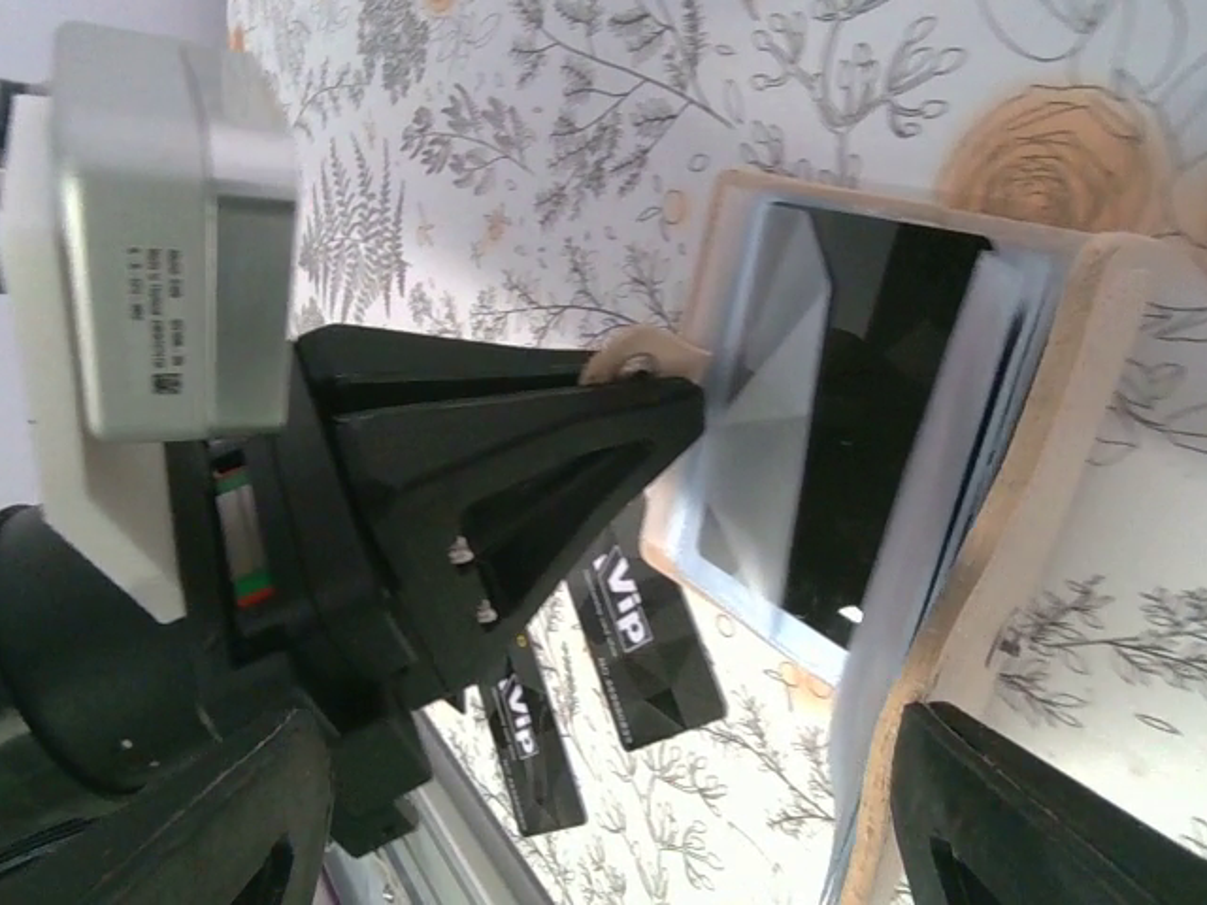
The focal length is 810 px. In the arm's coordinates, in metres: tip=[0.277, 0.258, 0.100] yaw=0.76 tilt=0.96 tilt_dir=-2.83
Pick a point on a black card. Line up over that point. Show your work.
Black card: at (657, 679)
Going straight down, the gripper lands at: (950, 637)
Error right in the image ≈ -0.105 m
Error up in the image ≈ -0.042 m
Image right, in the arm's axes = (cos(yaw), sin(yaw)) = (cos(0.76), sin(0.76)) = (0.725, 0.689)
Image up, in the arm's axes = (-sin(yaw), cos(yaw)) = (-0.689, 0.725)
Move = error right * image right + error up * image up = -0.105 * (0.725, 0.689) + (-0.042) * (-0.689, 0.725) = (-0.047, -0.103) m
Target = tip + move = (0.277, 0.258) + (-0.047, -0.103) = (0.230, 0.155) m
Length of the move = sqrt((-0.047)^2 + (-0.103)^2) = 0.113 m
Lined up to begin with (within 0.02 m)? 0.113 >= 0.02, so no
